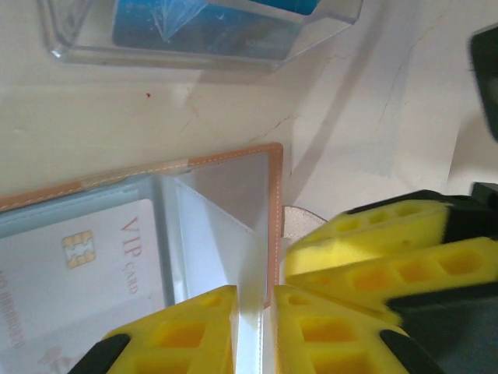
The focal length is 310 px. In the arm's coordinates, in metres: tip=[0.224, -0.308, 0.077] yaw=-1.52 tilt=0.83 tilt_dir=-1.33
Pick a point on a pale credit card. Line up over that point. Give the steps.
Pale credit card: at (78, 269)
Where the gripper would land: (168, 248)
Offset right in the image ≈ -0.035 m
Offset up in the image ≈ 0.007 m, ignoring height (the point only appears below the landing spot because of the viewpoint)
Image right, in the arm's axes = (cos(yaw), sin(yaw)) = (cos(-1.52), sin(-1.52)) = (0.051, -0.999)
Image up, in the arm's axes = (-sin(yaw), cos(yaw)) = (0.999, 0.051)
Move = offset right × image right + offset up × image up = -0.035 × (0.051, -0.999) + 0.007 × (0.999, 0.051) = (0.005, 0.035) m
Target = tip + move = (0.224, -0.308) + (0.005, 0.035) = (0.229, -0.273) m
Length of the move = √(0.005² + 0.035²) = 0.035 m
Already lined up (within 0.02 m)? 0.035 ≥ 0.02, so no
